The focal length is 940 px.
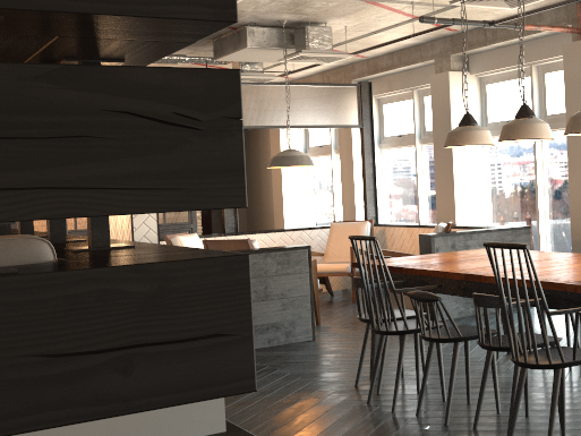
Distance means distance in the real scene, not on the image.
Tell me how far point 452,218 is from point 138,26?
9759 mm

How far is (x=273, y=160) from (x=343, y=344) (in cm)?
277

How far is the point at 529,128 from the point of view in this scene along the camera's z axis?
18.2 feet

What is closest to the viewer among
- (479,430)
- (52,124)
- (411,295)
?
(52,124)

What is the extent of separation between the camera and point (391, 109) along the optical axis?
13973 mm

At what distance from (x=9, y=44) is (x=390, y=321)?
11.5ft

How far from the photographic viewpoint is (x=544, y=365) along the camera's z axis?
4.19 m

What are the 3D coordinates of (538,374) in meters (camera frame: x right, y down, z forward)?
(1.64, 1.05, 6.15)

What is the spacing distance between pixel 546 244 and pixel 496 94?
205 cm

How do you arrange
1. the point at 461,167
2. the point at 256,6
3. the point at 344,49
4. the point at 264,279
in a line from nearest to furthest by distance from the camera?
the point at 264,279, the point at 256,6, the point at 461,167, the point at 344,49

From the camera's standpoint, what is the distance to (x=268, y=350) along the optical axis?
8.14 meters

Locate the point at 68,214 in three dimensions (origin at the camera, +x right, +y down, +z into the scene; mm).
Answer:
(-395, -8, 1937)

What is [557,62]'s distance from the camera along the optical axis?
1018cm

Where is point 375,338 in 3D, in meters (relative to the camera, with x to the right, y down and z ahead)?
(0.59, 0.82, 6.53)

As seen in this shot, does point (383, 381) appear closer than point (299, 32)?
Yes

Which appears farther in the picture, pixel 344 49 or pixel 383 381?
pixel 344 49

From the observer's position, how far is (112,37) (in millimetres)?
2241

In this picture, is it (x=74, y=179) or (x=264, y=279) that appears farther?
(x=264, y=279)

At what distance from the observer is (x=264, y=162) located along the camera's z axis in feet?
60.2

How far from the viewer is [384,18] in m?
10.2

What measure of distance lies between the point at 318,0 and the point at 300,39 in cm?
129

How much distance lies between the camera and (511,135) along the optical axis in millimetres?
5598

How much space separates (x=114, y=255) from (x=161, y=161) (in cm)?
40
